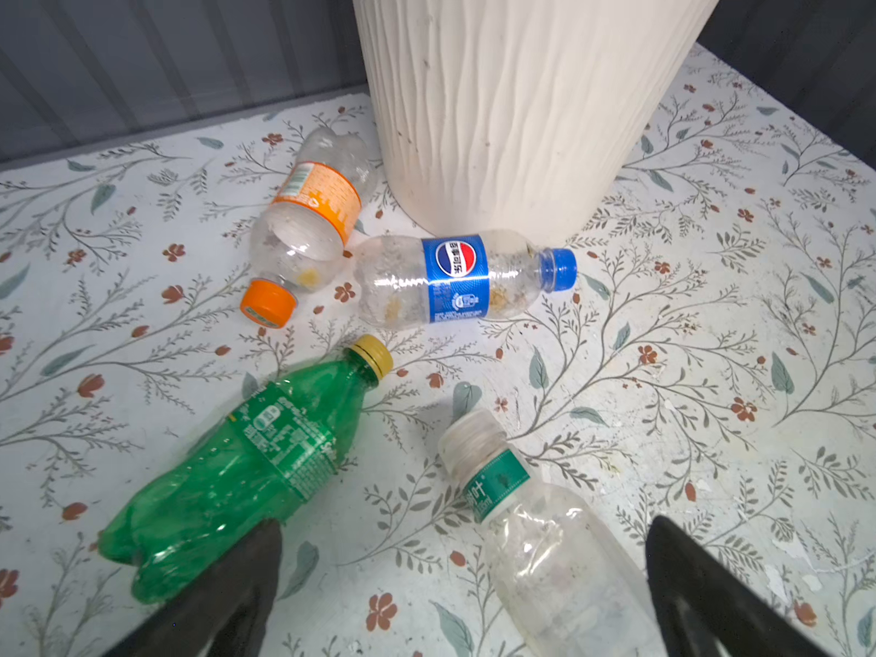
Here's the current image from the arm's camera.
**Question:** In a NumPy image array indexed as img[row, col] with row 0 at the top, is the row index of the green bottle at pixel [258, 466] larger than that of the orange-label bottle at pixel [316, 188]?
**Answer:** yes

**Question:** Would the centre of the photo get closer to the green bottle at pixel [258, 466] if the green bottle at pixel [258, 466] were nudged slightly leftward?
**Answer:** no

**Question:** Which side of the gripper, from the camera's view, would an incorrect description put the orange cap at pixel [269, 302] on, left or right?
**Answer:** right

